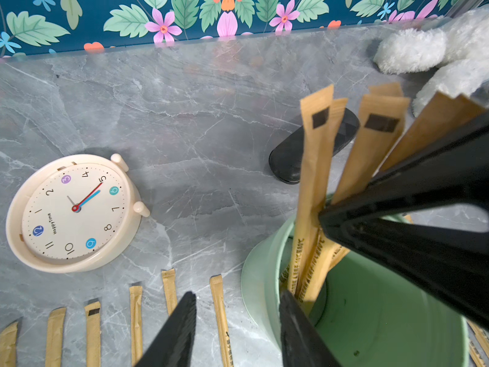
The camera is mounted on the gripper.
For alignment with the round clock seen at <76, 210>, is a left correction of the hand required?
Yes.
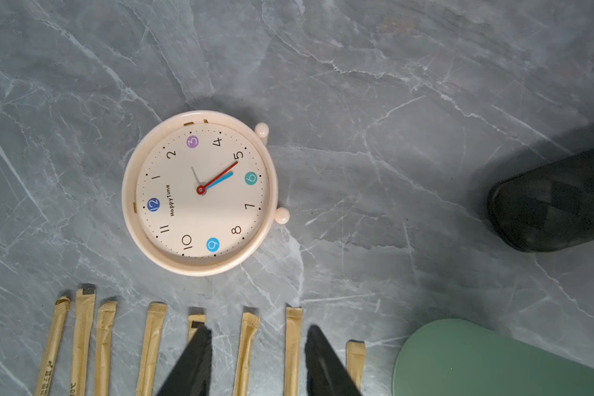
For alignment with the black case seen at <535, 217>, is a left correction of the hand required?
No.
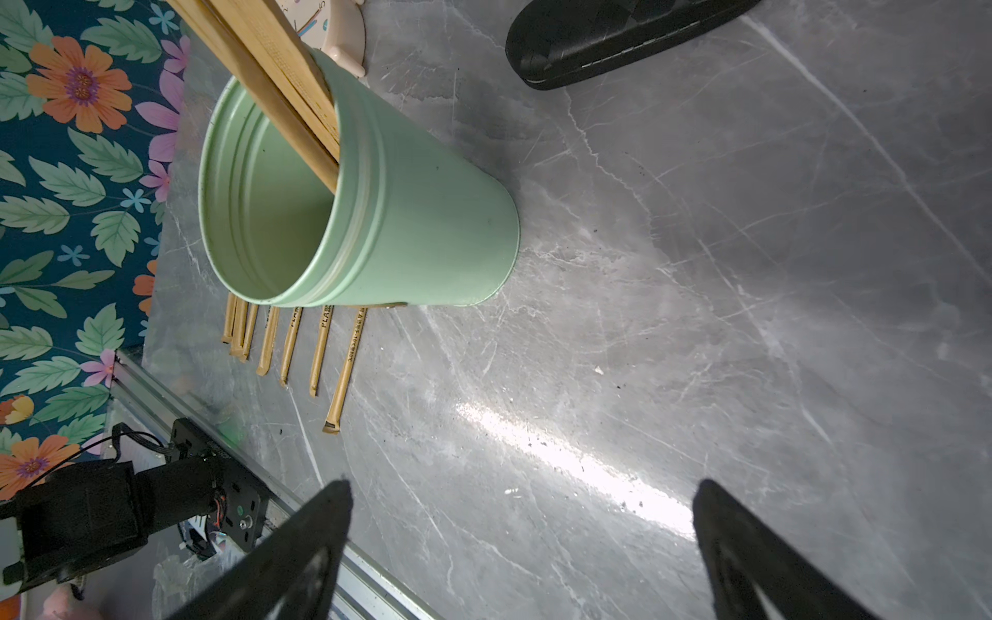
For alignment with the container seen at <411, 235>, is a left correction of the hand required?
Yes.
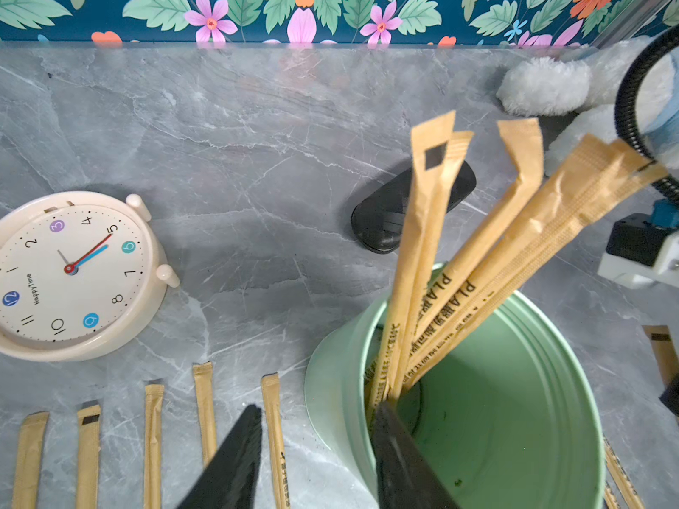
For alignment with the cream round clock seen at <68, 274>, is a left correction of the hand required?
Yes.
